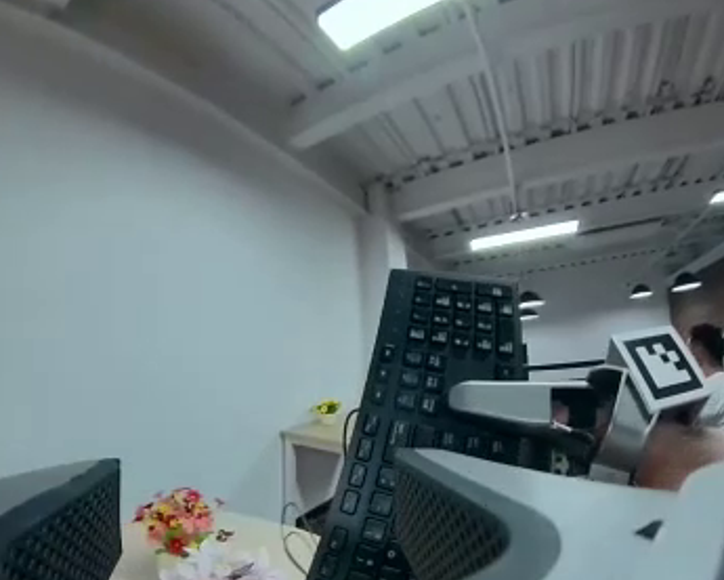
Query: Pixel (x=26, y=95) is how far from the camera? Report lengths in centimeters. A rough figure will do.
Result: 69 centimeters
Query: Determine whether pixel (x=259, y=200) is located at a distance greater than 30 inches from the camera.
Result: yes
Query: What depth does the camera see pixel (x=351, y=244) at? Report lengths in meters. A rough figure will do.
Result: 2.97 meters
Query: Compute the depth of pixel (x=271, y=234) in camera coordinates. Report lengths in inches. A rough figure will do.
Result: 78 inches
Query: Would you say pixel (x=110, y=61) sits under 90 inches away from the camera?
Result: yes
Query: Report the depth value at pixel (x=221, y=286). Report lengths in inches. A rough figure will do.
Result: 61 inches
